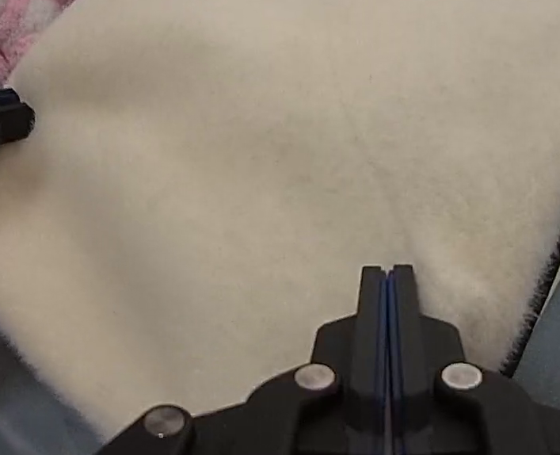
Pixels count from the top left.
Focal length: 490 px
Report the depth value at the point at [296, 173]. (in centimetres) 15.2 centimetres, roughly.
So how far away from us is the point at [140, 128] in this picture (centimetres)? The depth is 17.9 centimetres.
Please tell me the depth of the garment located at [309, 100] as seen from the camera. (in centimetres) It's about 15.8 centimetres away.
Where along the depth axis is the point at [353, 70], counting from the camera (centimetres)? Estimated at 15.8 centimetres.
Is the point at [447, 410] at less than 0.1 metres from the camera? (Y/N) Y.
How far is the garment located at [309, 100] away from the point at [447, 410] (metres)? ~0.113 metres
